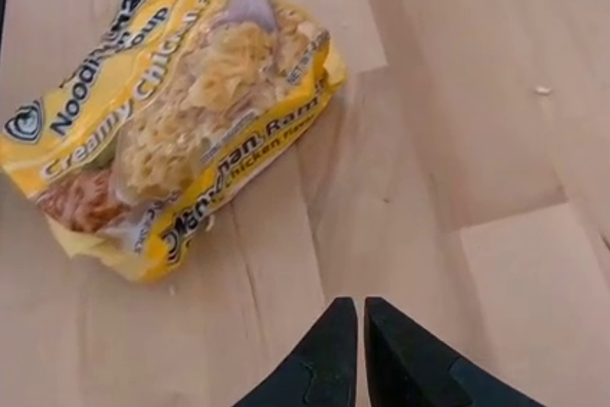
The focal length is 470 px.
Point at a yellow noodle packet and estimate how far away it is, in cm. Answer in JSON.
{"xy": [209, 78], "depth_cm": 16.3}
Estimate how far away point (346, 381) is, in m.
0.067
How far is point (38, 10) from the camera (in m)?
0.257
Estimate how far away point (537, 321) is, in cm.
15.2
